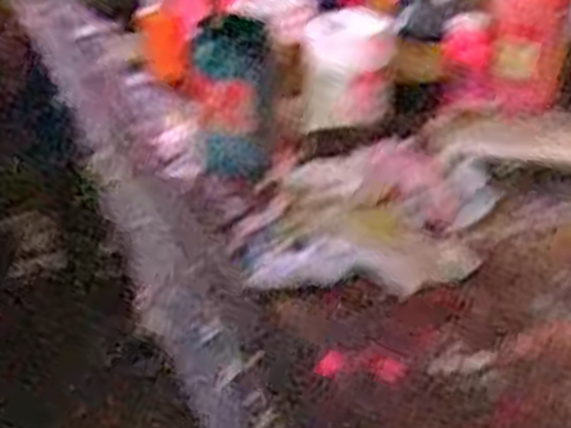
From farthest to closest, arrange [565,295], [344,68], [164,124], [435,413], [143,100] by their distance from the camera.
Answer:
[143,100], [164,124], [344,68], [565,295], [435,413]

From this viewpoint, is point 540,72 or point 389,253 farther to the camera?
point 540,72

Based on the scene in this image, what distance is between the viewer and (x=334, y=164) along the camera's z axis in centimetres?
116.2

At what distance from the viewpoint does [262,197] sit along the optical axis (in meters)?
1.157

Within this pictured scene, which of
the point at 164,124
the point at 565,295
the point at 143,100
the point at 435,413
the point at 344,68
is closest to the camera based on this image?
the point at 435,413

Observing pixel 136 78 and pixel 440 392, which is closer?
pixel 440 392

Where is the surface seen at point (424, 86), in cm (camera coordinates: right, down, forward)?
(18.4, -16.9, 135.8)

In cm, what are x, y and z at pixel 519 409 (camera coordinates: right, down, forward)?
(19.6, 16.4, 83.8)

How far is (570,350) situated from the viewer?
0.903m

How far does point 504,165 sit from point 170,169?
404 millimetres

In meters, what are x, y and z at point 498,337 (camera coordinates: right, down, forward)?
(0.197, 0.114, 0.927)

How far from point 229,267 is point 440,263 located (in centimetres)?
21.6

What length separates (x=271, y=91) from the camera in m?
1.195

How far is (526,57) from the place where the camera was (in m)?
1.344

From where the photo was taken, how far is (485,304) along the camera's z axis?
38.29 inches

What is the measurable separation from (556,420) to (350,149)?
47.0 centimetres

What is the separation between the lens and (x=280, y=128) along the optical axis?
4.003 feet

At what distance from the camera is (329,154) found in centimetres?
119.2

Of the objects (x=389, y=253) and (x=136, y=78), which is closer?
(x=389, y=253)

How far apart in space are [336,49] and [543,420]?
1.687ft

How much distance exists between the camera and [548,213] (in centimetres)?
111.5

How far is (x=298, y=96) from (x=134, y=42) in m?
0.418

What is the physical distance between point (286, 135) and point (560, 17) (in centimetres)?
41.1
